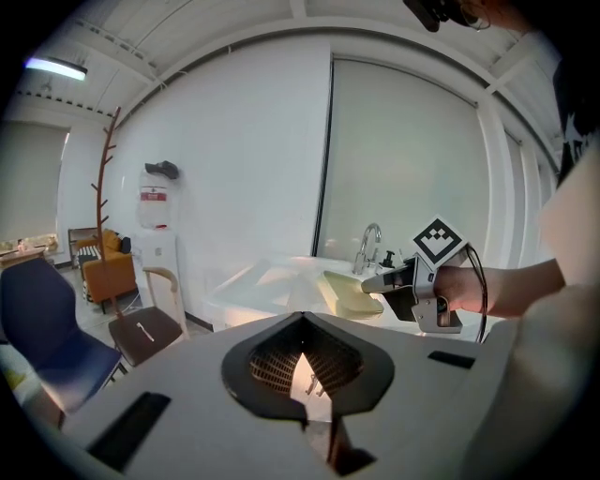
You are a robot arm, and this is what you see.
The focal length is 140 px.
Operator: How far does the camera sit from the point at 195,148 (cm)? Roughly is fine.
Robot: 84
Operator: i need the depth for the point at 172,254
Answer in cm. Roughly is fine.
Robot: 91
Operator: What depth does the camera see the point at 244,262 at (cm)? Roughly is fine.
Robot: 86
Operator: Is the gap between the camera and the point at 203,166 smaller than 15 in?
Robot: No.
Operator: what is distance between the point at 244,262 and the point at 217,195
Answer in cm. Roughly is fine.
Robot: 48
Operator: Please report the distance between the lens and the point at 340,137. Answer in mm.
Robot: 819
